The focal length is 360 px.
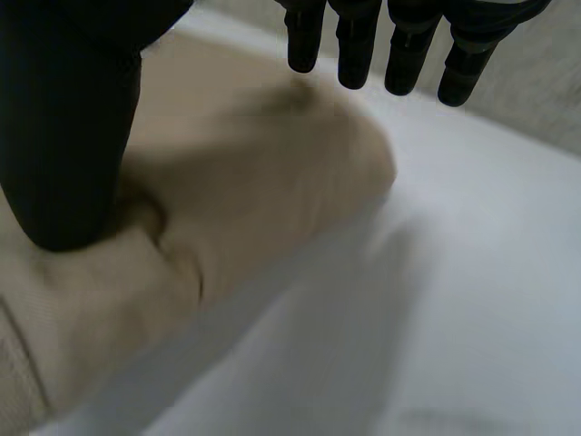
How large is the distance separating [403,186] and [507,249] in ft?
0.266

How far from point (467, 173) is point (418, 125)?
0.111 m

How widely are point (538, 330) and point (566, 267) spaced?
80mm

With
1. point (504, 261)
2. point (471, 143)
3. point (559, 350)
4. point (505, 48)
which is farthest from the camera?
point (505, 48)

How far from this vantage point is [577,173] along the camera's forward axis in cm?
42.1

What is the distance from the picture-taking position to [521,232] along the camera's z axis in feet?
0.844

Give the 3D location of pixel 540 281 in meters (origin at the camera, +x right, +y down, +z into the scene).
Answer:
(0.152, 0.040, 0.213)

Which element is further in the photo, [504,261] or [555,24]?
[555,24]

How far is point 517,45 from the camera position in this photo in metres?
0.483

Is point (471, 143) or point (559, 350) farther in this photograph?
point (471, 143)

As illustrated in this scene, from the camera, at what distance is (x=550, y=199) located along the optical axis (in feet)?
1.068

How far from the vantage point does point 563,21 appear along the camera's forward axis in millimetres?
447

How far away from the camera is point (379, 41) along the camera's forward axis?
596 mm

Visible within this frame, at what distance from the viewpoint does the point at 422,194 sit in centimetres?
27.0

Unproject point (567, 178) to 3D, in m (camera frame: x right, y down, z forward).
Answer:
(0.311, -0.041, 0.392)

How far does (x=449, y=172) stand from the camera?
1.047 feet

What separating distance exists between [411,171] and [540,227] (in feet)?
0.346

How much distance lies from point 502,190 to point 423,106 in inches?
9.09

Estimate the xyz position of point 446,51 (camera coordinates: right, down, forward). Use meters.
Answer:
(0.241, -0.249, 0.539)

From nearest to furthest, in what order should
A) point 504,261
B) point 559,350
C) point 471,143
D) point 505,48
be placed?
point 559,350, point 504,261, point 471,143, point 505,48

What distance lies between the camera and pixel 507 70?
500 mm

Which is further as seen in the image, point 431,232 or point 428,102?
point 428,102

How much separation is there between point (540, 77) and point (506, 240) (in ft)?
1.203
